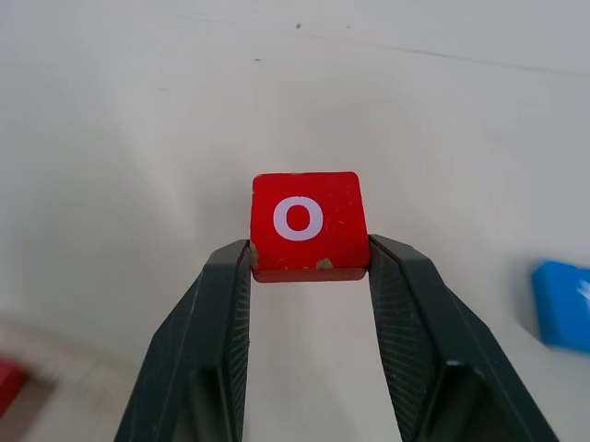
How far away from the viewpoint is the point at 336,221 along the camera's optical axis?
10.1 centimetres

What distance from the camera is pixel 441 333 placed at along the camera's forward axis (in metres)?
0.061

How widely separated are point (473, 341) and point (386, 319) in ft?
0.078

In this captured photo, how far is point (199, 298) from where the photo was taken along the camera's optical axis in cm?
6.9

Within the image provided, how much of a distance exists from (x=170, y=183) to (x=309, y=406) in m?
0.111

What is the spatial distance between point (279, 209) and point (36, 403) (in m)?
0.098

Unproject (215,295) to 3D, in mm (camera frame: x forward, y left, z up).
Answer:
(70, 14, -14)

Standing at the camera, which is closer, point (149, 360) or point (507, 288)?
point (149, 360)

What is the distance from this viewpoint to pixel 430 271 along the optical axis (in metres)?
0.074

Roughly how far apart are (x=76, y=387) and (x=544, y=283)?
165 millimetres

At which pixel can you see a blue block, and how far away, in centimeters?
(564, 304), 12.6 centimeters

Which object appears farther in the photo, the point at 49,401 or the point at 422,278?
the point at 49,401

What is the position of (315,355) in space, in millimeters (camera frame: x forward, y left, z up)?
(110, -8, -41)

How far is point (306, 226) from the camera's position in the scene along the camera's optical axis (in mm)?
101

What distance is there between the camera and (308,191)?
107 mm

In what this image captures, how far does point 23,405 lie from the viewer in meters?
0.113

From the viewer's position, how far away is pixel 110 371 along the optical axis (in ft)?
0.377

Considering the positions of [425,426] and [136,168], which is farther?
[136,168]
